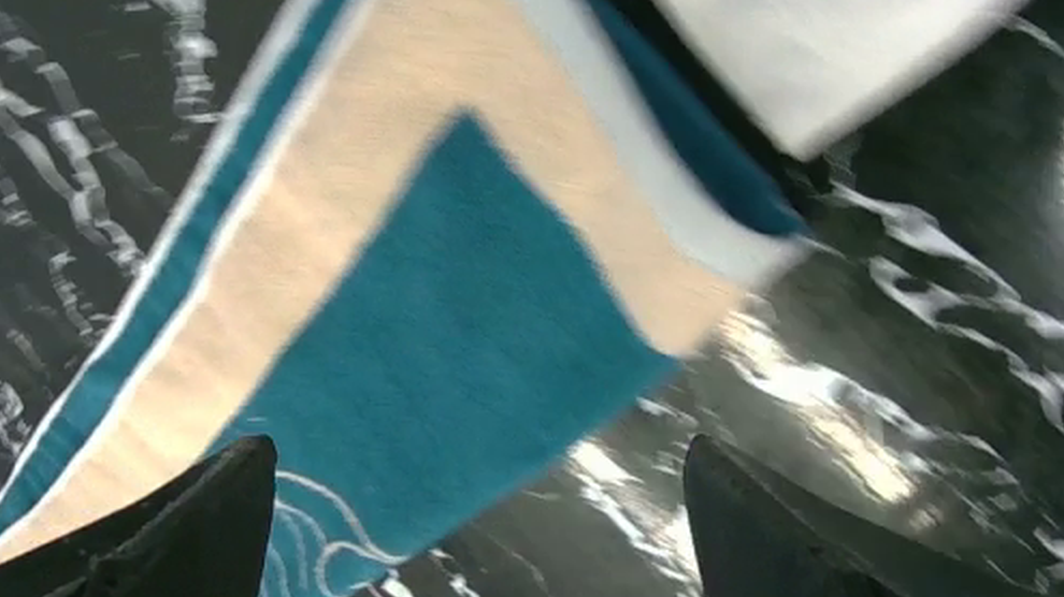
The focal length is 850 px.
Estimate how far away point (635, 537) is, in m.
0.35
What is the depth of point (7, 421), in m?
0.54
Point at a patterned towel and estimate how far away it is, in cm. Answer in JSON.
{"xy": [463, 220], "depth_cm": 29.9}
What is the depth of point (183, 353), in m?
0.41
